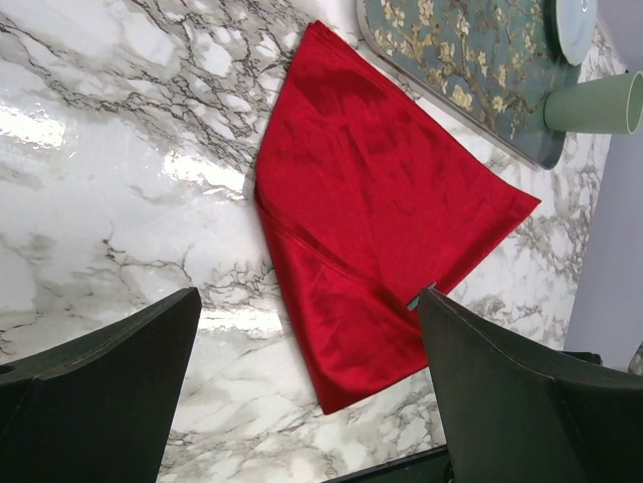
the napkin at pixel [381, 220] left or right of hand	right
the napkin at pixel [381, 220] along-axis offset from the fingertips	0.196 metres
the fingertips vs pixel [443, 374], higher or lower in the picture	higher
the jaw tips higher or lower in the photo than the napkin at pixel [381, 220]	lower
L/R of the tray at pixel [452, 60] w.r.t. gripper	right
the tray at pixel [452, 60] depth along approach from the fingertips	0.348 metres
